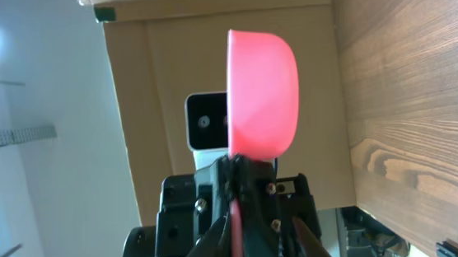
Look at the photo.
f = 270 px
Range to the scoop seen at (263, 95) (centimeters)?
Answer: 12.2 centimeters
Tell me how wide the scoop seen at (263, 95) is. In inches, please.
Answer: 1.3 inches
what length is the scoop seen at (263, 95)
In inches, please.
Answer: 2.4 inches
